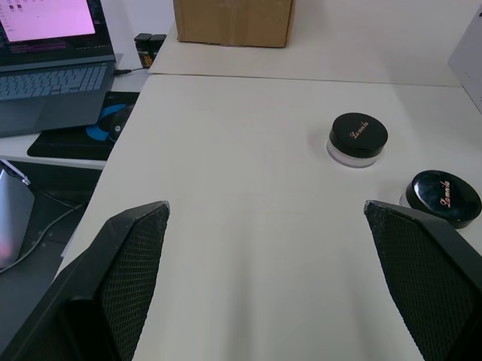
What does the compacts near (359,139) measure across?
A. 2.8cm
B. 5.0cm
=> B
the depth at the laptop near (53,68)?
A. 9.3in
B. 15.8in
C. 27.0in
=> C
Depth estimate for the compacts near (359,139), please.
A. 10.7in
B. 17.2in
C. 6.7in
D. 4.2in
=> A
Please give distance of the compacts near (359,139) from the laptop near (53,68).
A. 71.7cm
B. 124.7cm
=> A
